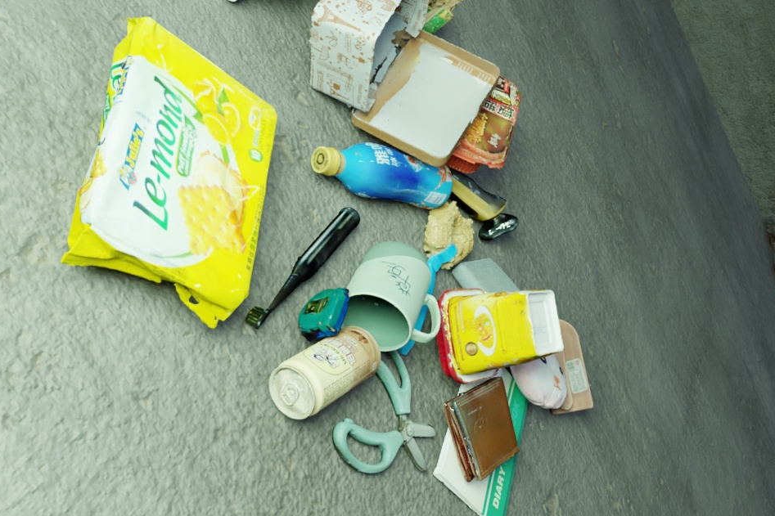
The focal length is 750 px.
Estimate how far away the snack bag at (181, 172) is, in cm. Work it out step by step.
Endpoints: (156, 21), (91, 267)
True span ~ 22.3 cm
Apparent span = sqrt((156 - 91)**2 + (267 - 21)**2) = 254 px
Depth = focal length * true span / apparent span = 750 * 22.3 / 254 = 65.8 cm
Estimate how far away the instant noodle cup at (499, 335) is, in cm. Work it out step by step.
Endpoints: (436, 336), (562, 335)
True span ~ 15.1 cm
Apparent span = sqrt((562 - 436)**2 + (336 - 335)**2) = 126 px
Depth = focal length * true span / apparent span = 750 * 15.1 / 126 = 89.9 cm
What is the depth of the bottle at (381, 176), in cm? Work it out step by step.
Endpoints: (311, 158), (452, 187)
True span ~ 17.3 cm
Apparent span = sqrt((452 - 311)**2 + (187 - 158)**2) = 144 px
Depth = focal length * true span / apparent span = 750 * 17.3 / 144 = 90.1 cm
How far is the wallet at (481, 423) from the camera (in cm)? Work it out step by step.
Endpoints: (459, 394), (486, 477)
True span ~ 10.8 cm
Apparent span = sqrt((486 - 459)**2 + (477 - 394)**2) = 87 px
Depth = focal length * true span / apparent span = 750 * 10.8 / 87 = 93.1 cm
